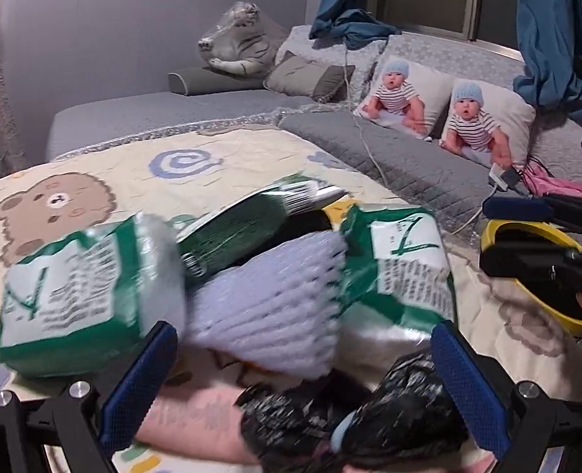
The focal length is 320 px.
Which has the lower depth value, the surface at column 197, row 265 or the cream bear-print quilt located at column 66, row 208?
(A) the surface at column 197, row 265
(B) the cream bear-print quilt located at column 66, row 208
A
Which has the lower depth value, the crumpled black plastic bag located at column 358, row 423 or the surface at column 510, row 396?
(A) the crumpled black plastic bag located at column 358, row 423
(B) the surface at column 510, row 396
B
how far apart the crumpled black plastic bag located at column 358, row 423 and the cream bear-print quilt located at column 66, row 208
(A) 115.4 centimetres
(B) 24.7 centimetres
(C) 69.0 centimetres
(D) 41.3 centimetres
D
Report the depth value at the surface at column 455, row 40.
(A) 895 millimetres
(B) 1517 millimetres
B
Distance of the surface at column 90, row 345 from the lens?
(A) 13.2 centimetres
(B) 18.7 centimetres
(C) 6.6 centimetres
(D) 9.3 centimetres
A
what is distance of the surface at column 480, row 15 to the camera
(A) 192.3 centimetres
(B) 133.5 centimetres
B
